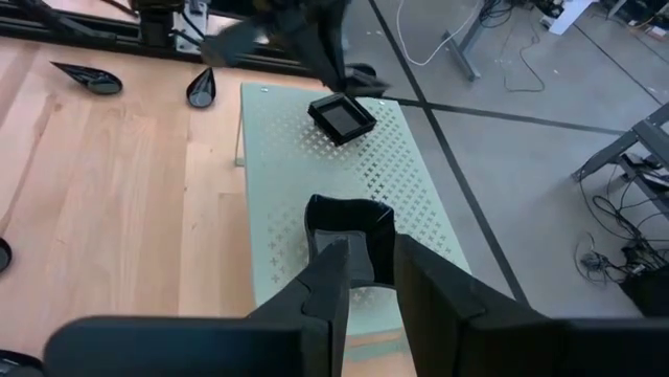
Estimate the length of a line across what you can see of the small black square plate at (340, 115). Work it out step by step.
Physical size: about 6.5 cm
Opposite edges: (322, 98), (359, 136)
Size in pixels = sqrt((359 - 322)^2 + (136 - 98)^2) = 53 px
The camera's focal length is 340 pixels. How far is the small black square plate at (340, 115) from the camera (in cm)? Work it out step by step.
Depth = focal length * physical size / size in pixels = 340 * 6.5 / 53 = 41.7 cm
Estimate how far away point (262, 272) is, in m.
0.30
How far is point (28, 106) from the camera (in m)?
0.49
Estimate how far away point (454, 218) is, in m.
1.81
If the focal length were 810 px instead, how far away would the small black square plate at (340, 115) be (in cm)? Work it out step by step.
Depth = focal length * physical size / size in pixels = 810 * 6.5 / 53 = 99.3 cm
